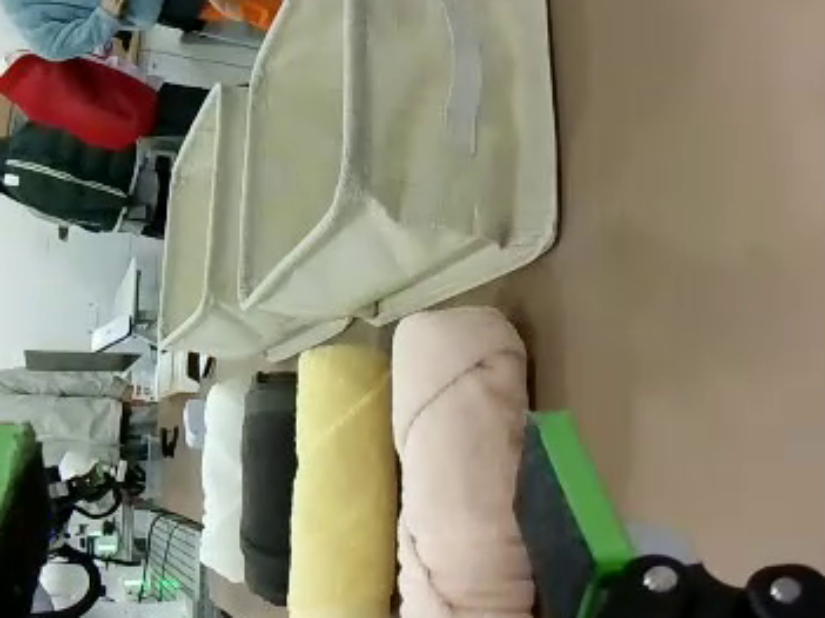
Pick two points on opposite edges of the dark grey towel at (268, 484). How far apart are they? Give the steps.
Physical size ≈ 20.2 cm
Endpoints: (265, 597), (271, 376)
Size in the image = √((271 − 265)² + (597 − 376)²) = 221 px
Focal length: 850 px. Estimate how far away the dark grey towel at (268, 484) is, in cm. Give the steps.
Depth = focal length × physical size / size in the image = 850 × 20.2 / 221 = 77.7 cm
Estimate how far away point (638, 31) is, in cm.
41.4
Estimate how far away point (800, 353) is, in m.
0.29
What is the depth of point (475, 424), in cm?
43.3
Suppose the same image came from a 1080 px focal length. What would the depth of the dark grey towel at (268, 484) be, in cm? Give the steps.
Depth = focal length × physical size / size in the image = 1080 × 20.2 / 221 = 98.7 cm
